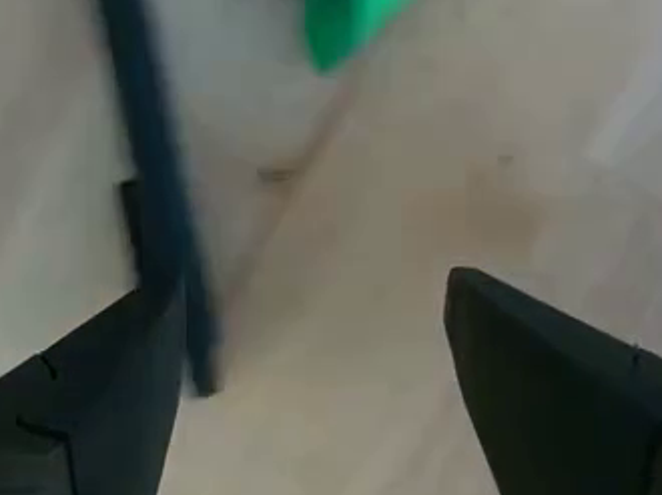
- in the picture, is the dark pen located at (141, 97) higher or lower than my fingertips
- Higher.
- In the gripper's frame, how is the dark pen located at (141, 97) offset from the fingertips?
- 1.4 inches left / 1.2 inches up / 0.9 inches forward.
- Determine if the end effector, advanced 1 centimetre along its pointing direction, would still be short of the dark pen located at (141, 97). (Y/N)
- Y.
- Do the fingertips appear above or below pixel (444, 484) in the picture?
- Above.
